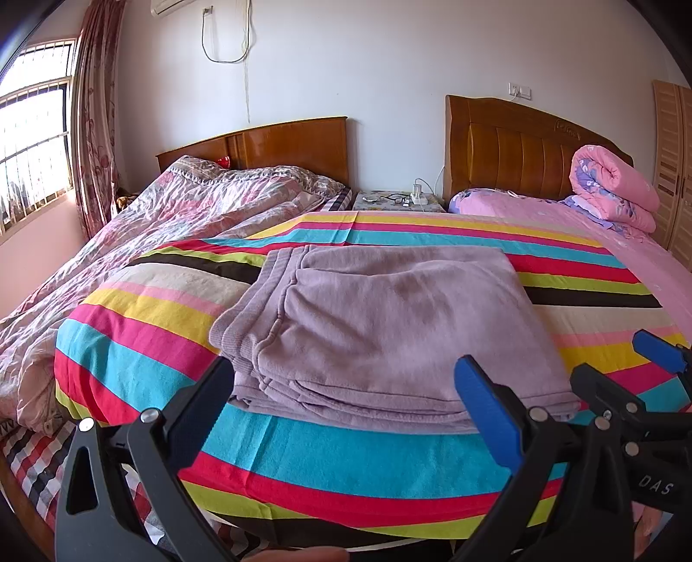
Prompt: So how far is the spot at pixel column 301, row 269 from the spot at pixel column 164, row 140, in centimetres? Use a full sentence.
Response: The spot at pixel column 301, row 269 and the spot at pixel column 164, row 140 are 216.5 centimetres apart.

Prompt: is there a wooden headboard here
Response: Yes

Prompt: depth of the striped multicoloured blanket near column 346, row 458
Measure in centimetres. Use a full sentence. If something is missing from the image, reply "NOT_FOUND".
Response: From the viewpoint of this photo, the striped multicoloured blanket near column 346, row 458 is 17.6 centimetres away.

Prompt: Identify the one closer to the camera: the spot at pixel column 425, row 446 or the spot at pixel column 254, row 195. Use a full sentence.
Response: Of the spot at pixel column 425, row 446 and the spot at pixel column 254, row 195, the shallower in depth is the spot at pixel column 425, row 446.

